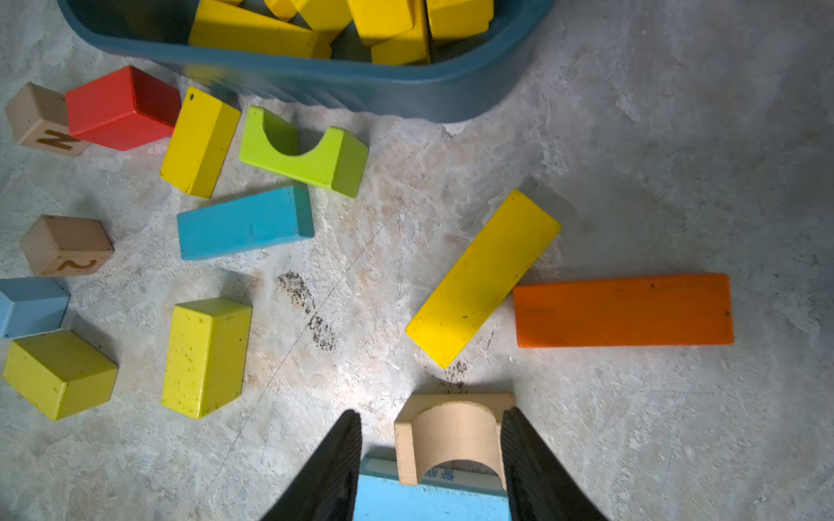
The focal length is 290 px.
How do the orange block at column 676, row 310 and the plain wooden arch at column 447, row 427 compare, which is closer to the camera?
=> The orange block
